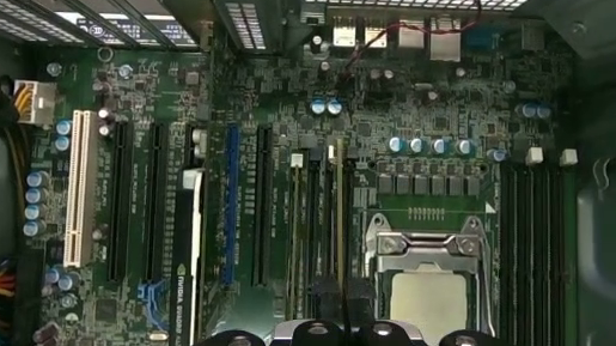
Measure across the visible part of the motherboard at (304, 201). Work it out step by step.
Physical span ≈ 31.5 cm
Edge pixels: (26, 222), (571, 181)
Span in pixels = √((571 − 26)² + (222 − 181)²) = 547 px
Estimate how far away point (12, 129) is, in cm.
25.8
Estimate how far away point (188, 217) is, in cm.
20.5
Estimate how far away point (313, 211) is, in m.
0.273
